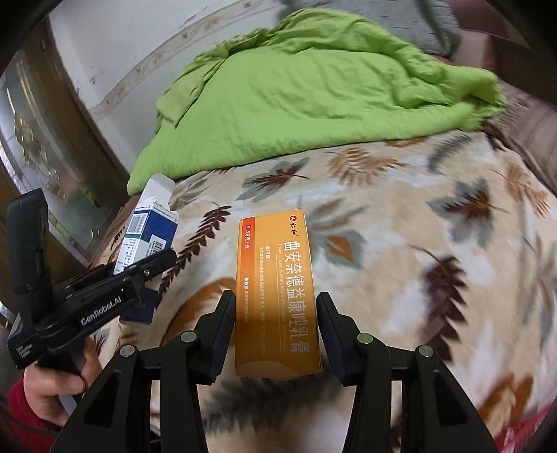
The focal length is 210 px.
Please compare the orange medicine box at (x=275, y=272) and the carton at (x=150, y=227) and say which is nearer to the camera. orange medicine box
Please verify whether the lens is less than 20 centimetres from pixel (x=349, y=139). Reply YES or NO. NO
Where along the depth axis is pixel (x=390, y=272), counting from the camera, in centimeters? 20.5
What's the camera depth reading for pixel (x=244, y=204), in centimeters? 39.6
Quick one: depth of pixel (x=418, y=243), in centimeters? 21.4
